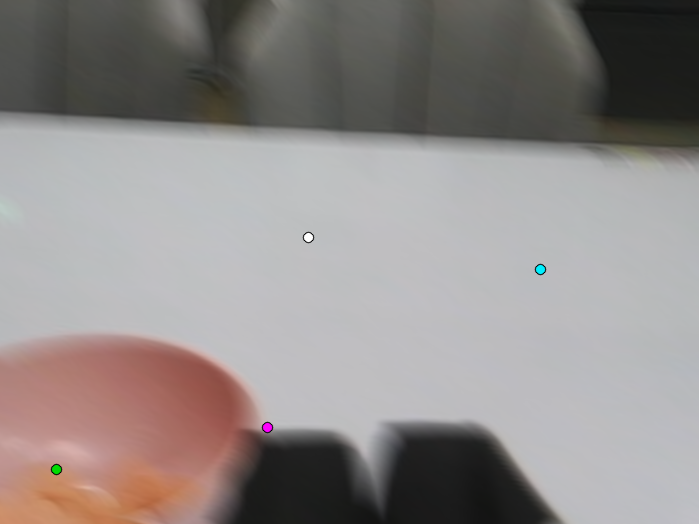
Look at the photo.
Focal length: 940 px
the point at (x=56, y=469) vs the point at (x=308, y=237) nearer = point at (x=56, y=469)
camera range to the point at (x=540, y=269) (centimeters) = 64.0
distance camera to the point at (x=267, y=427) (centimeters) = 46.1
